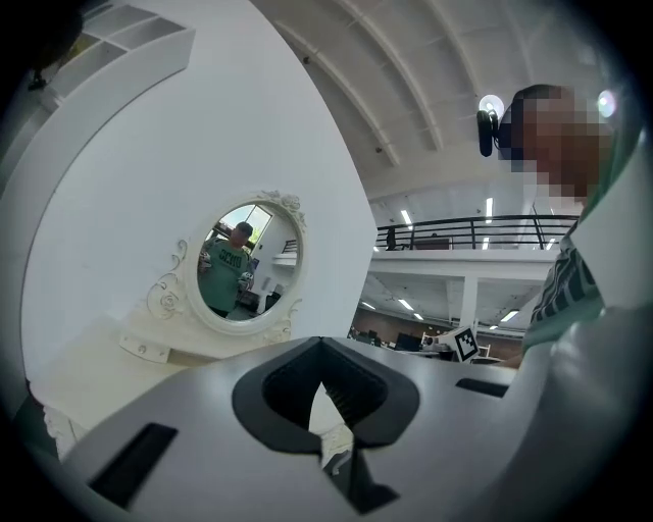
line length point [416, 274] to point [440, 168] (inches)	144.1
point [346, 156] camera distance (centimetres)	113.6
